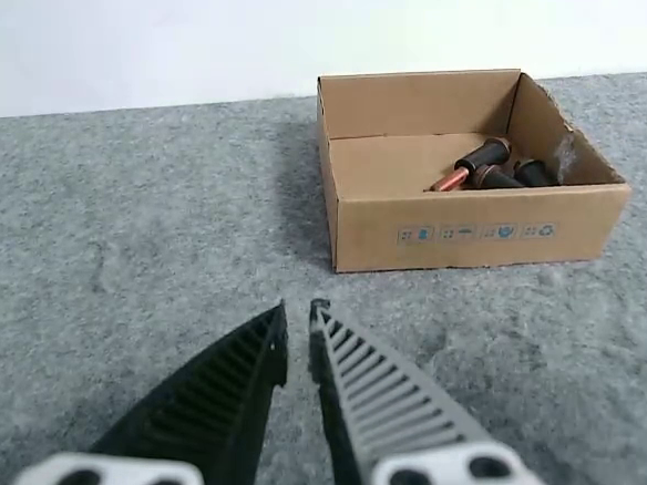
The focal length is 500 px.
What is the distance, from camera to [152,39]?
1.337ft

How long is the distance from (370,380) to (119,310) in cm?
20.5

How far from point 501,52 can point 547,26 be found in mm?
43

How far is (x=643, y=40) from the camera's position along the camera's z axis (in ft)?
1.509

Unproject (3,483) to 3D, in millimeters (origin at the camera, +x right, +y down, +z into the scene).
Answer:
(-128, 96, 198)

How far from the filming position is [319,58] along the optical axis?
1.424ft

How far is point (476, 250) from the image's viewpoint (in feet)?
0.902

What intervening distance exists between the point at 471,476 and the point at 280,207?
26.6 cm

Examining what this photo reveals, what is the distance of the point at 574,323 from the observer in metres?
0.253

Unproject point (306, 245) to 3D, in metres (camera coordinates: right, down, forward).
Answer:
(-0.010, 0.002, 0.300)

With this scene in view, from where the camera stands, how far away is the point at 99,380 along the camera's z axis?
233 mm

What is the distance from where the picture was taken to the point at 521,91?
36.7 centimetres

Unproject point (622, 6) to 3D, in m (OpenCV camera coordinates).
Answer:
(0.260, -0.206, 0.436)

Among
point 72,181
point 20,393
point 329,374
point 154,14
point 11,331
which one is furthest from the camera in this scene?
point 154,14

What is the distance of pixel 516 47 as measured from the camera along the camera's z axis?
17.69 inches

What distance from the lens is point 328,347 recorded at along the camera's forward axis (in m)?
0.107

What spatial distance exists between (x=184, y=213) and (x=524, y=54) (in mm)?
337

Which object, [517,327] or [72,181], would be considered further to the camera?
[72,181]

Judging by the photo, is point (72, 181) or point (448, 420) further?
point (72, 181)

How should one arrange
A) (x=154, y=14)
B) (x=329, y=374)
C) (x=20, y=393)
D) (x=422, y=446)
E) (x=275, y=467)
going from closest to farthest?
(x=422, y=446)
(x=329, y=374)
(x=275, y=467)
(x=20, y=393)
(x=154, y=14)

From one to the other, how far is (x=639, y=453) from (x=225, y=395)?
7.51 inches

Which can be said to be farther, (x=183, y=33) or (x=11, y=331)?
(x=183, y=33)

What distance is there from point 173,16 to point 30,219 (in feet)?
0.641
